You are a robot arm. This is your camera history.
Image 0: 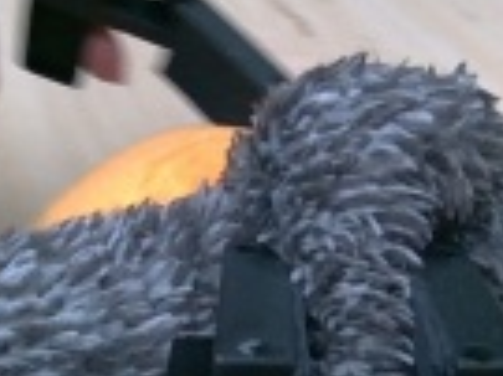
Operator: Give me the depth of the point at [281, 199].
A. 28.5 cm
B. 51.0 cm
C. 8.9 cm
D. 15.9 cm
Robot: C. 8.9 cm
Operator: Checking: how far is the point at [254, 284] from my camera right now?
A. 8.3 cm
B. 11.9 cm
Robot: A. 8.3 cm
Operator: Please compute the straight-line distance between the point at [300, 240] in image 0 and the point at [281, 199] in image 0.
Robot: 0.5 cm
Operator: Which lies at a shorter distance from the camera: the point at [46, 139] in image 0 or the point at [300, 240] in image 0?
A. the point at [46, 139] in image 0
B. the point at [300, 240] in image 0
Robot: B. the point at [300, 240] in image 0
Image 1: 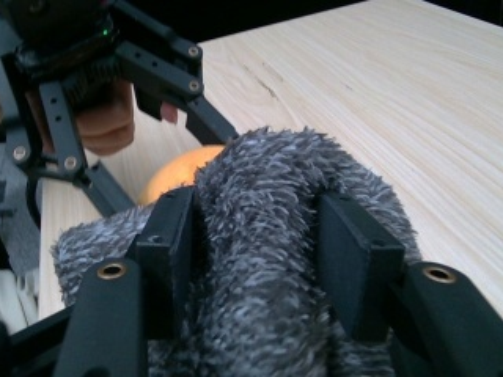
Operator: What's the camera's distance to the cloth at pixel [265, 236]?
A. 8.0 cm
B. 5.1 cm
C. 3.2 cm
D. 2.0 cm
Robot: A. 8.0 cm
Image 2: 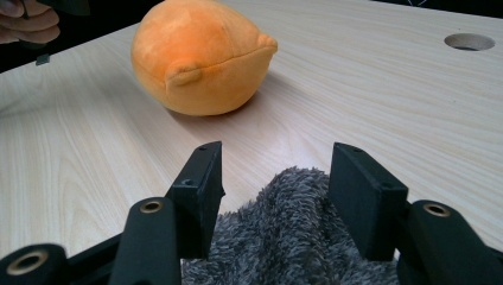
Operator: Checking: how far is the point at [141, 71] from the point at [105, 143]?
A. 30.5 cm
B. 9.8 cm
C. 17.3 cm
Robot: B. 9.8 cm
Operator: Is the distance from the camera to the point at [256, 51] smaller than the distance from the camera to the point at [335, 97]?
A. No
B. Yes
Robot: B. Yes
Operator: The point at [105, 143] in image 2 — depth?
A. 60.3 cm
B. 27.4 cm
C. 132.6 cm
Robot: B. 27.4 cm
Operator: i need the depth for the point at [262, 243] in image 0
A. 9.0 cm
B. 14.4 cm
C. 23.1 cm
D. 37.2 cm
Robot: A. 9.0 cm
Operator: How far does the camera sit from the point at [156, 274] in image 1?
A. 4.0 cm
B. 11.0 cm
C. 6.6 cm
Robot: C. 6.6 cm
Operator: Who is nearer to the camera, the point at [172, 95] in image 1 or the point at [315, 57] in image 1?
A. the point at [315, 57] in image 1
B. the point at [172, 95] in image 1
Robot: B. the point at [172, 95] in image 1
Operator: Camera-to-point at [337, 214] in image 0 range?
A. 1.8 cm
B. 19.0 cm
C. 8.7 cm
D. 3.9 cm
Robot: C. 8.7 cm
